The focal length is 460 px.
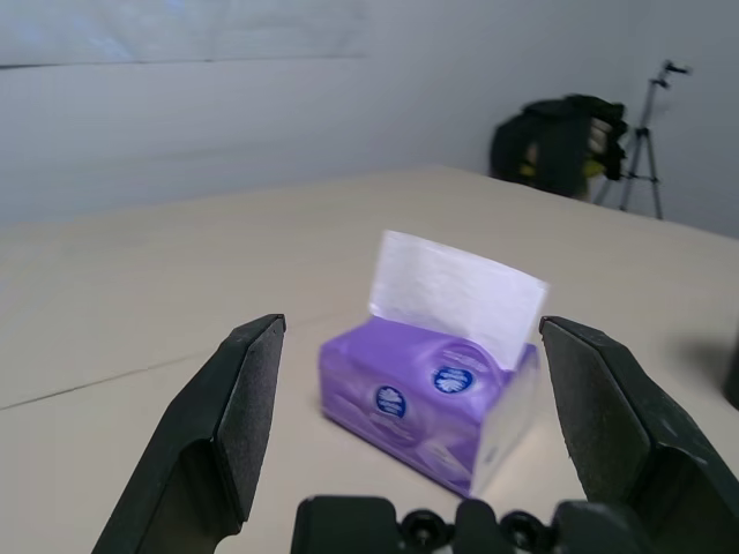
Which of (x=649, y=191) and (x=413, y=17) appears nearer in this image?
(x=413, y=17)

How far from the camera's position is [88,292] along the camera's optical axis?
520 mm

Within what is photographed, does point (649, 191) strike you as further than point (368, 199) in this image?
Yes

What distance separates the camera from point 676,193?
205.8 cm

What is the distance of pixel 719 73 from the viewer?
1.795 m

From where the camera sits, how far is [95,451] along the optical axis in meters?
0.296

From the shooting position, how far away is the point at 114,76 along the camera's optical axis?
1147 mm

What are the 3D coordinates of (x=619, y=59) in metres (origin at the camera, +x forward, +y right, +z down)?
(2.048, 1.142, -0.998)

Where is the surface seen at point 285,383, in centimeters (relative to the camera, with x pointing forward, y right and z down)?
(35.9, -6.7, 8.5)

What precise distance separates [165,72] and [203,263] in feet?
2.858

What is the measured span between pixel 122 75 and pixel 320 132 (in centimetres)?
57.7

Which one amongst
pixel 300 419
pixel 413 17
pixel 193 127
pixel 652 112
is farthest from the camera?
pixel 652 112

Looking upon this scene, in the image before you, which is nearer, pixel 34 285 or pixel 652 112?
pixel 34 285

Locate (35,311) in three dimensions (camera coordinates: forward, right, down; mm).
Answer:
(479, -359, 37)

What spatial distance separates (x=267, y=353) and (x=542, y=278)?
48.1cm

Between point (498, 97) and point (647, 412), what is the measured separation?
1919mm

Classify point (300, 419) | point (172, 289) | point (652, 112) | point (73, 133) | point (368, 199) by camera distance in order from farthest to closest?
point (652, 112), point (73, 133), point (368, 199), point (172, 289), point (300, 419)

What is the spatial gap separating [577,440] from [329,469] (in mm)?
213

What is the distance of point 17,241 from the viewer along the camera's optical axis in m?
0.693

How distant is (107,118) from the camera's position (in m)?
1.171

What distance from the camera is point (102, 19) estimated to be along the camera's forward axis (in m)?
1.087

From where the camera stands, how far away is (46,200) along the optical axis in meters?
1.167

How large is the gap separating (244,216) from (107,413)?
0.508 meters
